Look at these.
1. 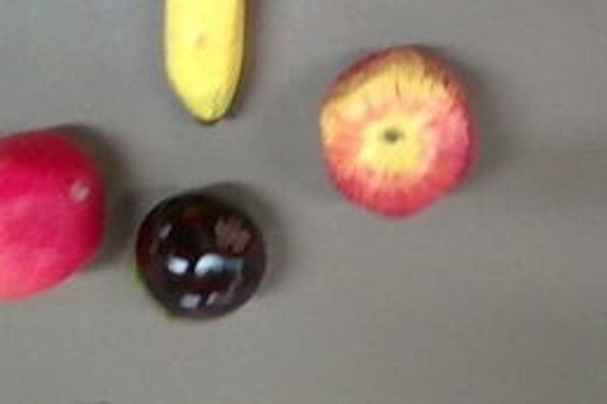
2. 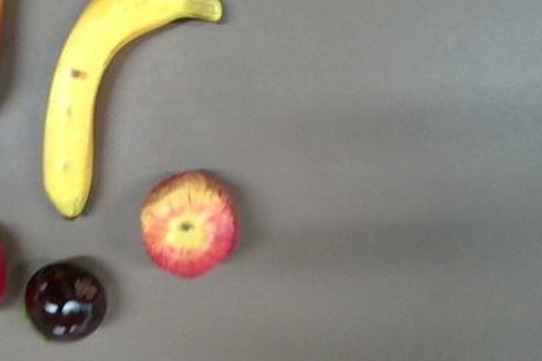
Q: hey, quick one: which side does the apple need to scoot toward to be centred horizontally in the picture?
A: right
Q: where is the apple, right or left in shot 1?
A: right
